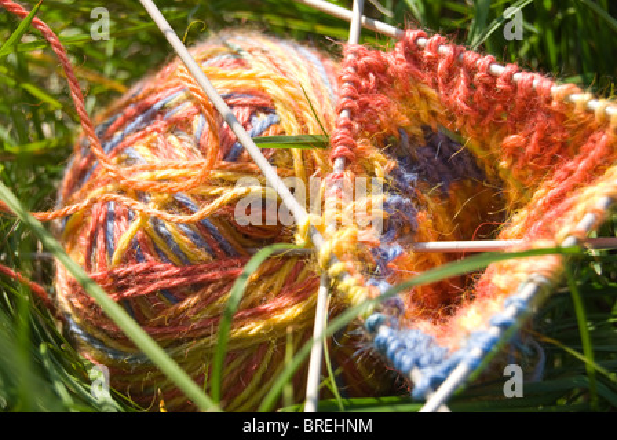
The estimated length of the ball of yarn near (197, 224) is 9.4 centimetres.
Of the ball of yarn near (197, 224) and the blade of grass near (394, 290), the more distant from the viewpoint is the ball of yarn.
